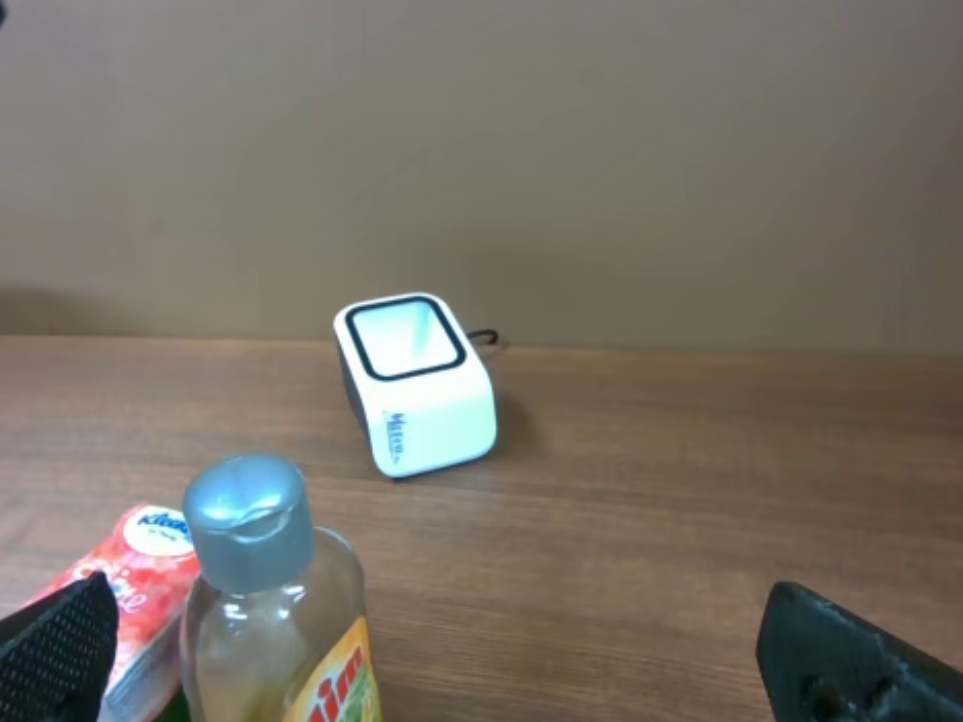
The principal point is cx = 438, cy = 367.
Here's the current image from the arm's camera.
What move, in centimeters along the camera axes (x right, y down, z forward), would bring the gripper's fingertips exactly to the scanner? (-1.6, -2.4, 35.0)
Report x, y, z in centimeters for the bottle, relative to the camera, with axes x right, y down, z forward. (-4.3, 6.4, 17.3)
